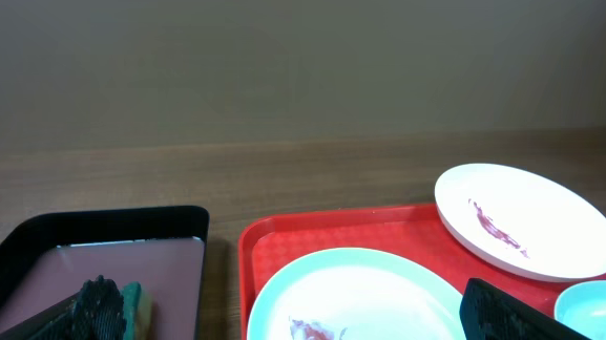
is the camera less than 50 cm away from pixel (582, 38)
no
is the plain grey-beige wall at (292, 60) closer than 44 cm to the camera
no
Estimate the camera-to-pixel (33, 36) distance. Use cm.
45.9 cm
